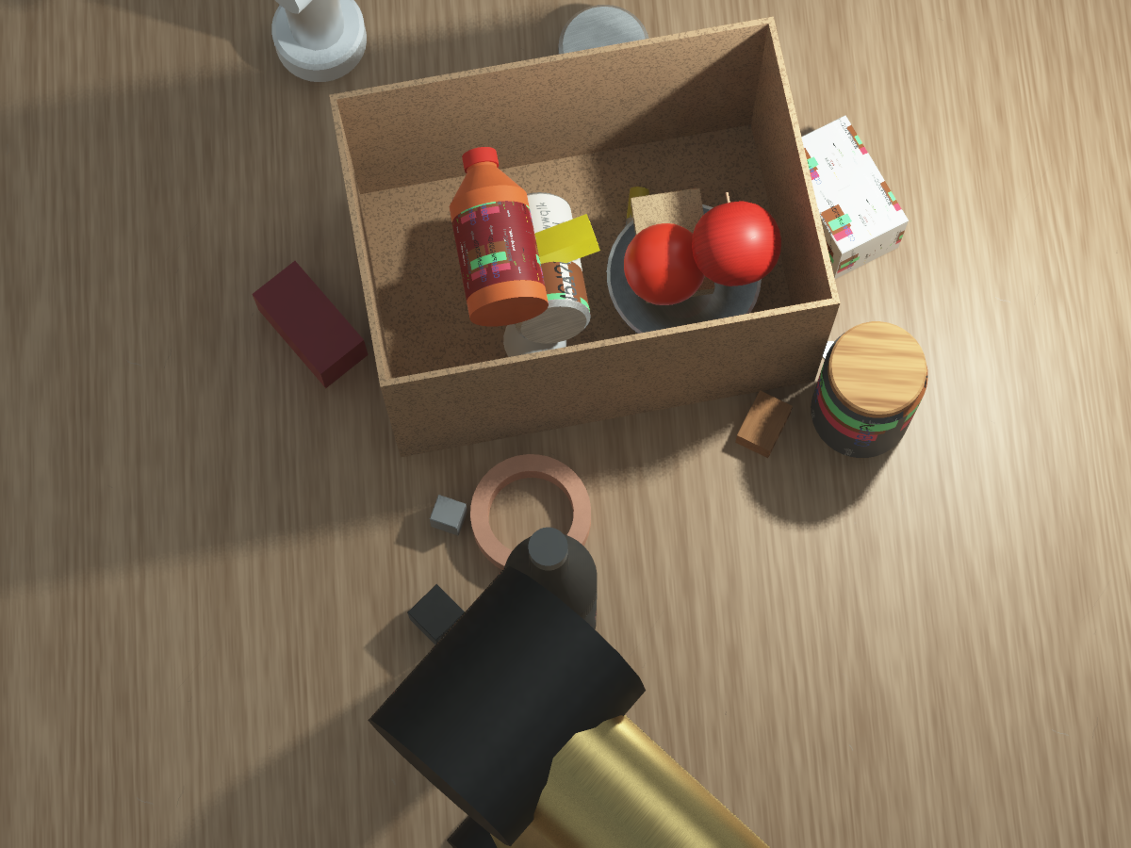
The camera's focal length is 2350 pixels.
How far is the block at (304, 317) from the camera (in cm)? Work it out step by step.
Physical size: about 10.6 cm
Endpoints: (272, 279), (349, 369)
Size in the image = sqrt((349 - 272)^2 + (369 - 279)^2) = 118 px
Depth = focal length * physical size / size in the image = 2350 * 10.6 / 118 = 211.1 cm
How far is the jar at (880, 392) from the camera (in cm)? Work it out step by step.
Physical size: about 8.7 cm
Endpoints: (820, 373), (917, 405)
Size in the image = sqrt((917 - 820)^2 + (405 - 373)^2) = 102 px
Depth = focal length * physical size / size in the image = 2350 * 8.7 / 102 = 200.4 cm
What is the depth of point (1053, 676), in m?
2.052
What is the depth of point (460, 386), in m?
1.939
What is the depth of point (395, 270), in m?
2.155
